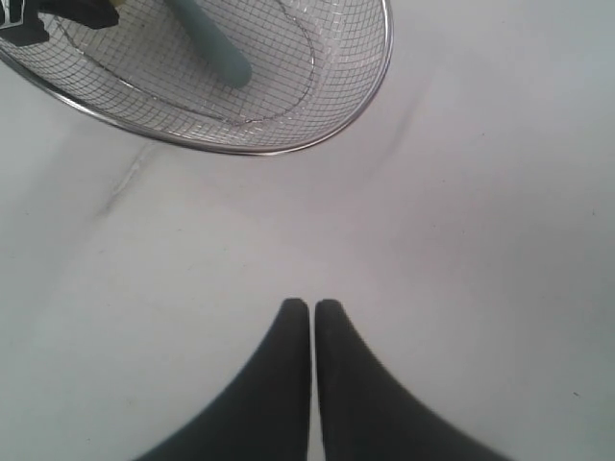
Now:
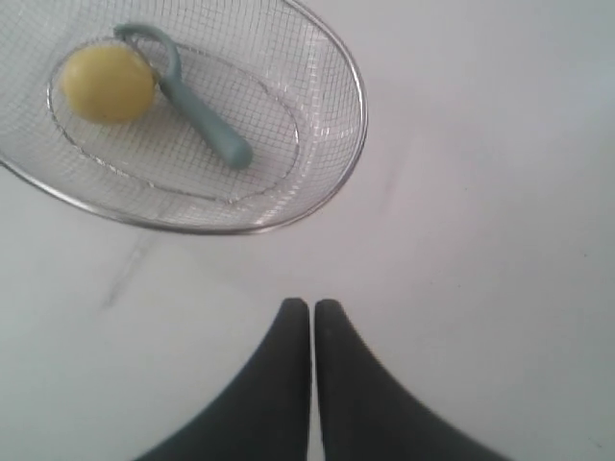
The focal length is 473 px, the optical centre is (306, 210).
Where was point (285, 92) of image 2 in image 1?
[305, 13]
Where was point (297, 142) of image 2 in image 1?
[312, 68]
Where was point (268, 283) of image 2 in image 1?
[269, 212]
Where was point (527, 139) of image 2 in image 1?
[551, 91]
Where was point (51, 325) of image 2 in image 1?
[46, 230]
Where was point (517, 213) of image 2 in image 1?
[530, 166]
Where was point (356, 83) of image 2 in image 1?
[384, 8]
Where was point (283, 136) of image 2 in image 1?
[298, 61]
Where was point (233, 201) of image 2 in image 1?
[240, 123]
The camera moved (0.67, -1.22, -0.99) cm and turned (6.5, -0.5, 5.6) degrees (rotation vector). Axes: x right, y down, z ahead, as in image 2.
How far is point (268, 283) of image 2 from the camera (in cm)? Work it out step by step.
Match in image 1: (269, 212)
Lens distortion: small
Without the rotation = (269, 212) rotated by (-6.5, 0.5, -5.6) degrees = (276, 269)
Disparity in y = 269 - 283 = -14 px
Pixels from centre = 269 - 210 = 59 px
Depth = (focal length × move down - pixels from centre × move ahead) / disparity = (473 × (-1.22) - 59 × (-0.99)) / (-14) = (-577.06 - (-58.41)) / (-14) = -518.65 / (-14) = 37.0 cm
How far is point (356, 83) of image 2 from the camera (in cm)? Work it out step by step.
Match in image 1: (384, 8)
Lens distortion: small
Without the rotation = (384, 8) rotated by (-6.5, 0.5, -5.6) degrees = (368, 62)
Disparity in y = 62 - 83 = -21 px
Pixels from centre = 62 - 210 = -148 px
Depth = (focal length × move down - pixels from centre × move ahead) / disparity = (473 × (-1.22) - (-148) × (-0.99)) / (-21) = (-577.06 - 146.52) / (-21) = -723.58 / (-21) = 34.5 cm
